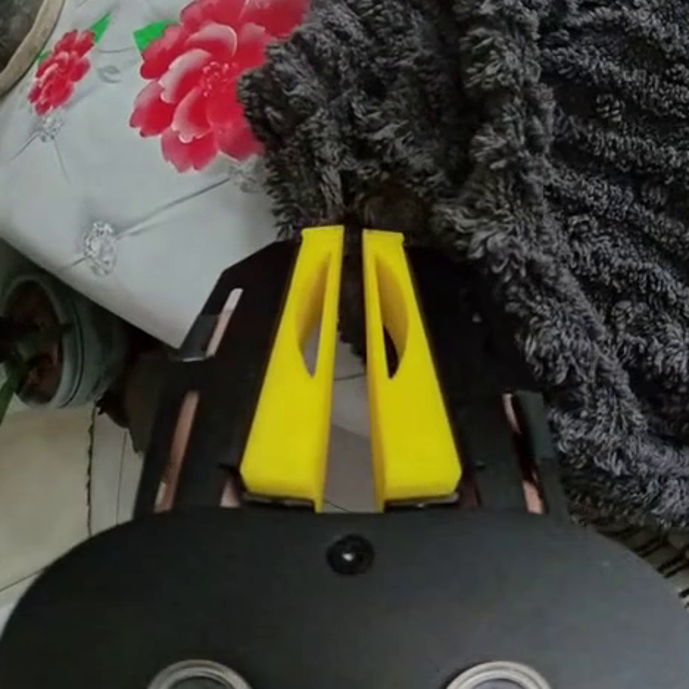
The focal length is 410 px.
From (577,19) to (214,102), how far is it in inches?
7.73

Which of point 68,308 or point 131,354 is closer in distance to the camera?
point 68,308

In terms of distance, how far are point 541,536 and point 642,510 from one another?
5.46 inches

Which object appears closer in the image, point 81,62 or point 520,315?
point 520,315

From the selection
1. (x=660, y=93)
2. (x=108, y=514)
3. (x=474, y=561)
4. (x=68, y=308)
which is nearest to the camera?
(x=474, y=561)

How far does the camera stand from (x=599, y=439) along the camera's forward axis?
133 mm

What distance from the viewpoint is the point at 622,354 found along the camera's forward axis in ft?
0.478

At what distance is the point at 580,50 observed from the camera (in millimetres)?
125

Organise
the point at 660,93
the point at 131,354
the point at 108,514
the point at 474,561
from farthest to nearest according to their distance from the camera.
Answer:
1. the point at 108,514
2. the point at 131,354
3. the point at 660,93
4. the point at 474,561

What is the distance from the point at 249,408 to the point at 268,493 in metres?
0.016

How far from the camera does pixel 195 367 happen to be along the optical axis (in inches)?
3.28

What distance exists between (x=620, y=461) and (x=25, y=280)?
2.950 feet

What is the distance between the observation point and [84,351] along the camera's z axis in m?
0.677

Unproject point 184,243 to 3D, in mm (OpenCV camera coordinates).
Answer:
(-89, -52, 214)

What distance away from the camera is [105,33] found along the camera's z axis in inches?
8.85

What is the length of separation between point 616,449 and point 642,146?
0.123 metres

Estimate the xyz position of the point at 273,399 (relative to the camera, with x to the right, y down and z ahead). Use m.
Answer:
(-0.013, 0.011, 0.079)

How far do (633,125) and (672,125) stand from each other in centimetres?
1.8

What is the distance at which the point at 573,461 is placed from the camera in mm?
134

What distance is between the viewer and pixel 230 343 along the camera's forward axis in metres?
0.087

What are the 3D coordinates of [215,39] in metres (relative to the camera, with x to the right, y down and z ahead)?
(-0.083, -0.181, 0.199)

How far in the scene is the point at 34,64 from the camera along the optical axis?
25.2 cm
